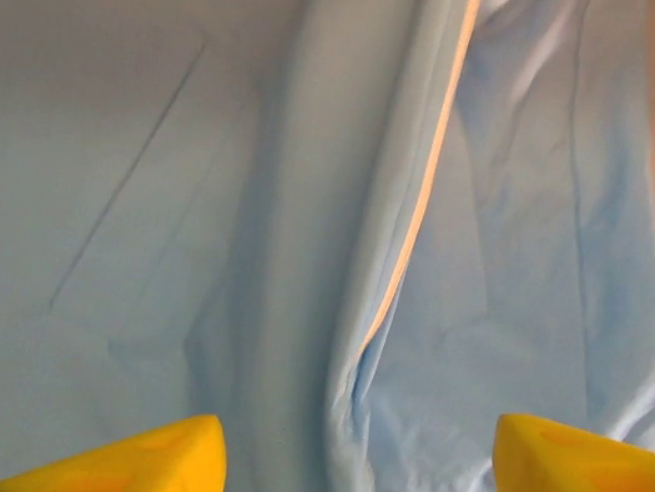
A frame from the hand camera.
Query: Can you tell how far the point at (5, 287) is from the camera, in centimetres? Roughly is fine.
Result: 23cm
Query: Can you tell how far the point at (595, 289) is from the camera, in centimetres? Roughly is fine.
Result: 29cm
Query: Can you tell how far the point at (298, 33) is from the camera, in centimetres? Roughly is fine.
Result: 25cm
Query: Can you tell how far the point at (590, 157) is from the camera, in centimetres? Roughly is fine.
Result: 30cm
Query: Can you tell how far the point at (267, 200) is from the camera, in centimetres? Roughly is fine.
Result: 24cm
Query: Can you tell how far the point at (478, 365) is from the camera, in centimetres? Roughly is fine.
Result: 27cm
